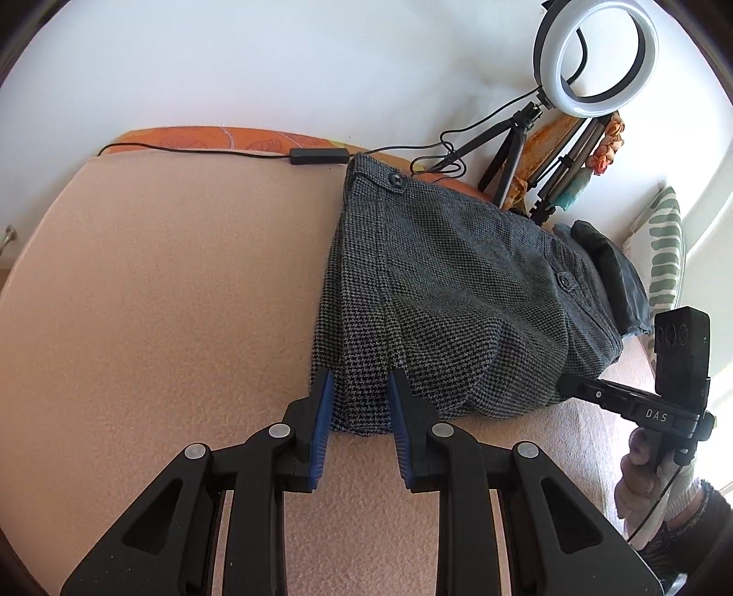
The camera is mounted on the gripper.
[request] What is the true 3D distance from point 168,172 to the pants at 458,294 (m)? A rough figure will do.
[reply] 0.28 m
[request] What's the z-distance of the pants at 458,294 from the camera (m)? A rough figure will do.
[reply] 0.20 m
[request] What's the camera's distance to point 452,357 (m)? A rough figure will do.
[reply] 0.14 m
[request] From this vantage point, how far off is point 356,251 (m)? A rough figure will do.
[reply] 0.18 m
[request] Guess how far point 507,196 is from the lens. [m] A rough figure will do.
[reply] 0.40 m
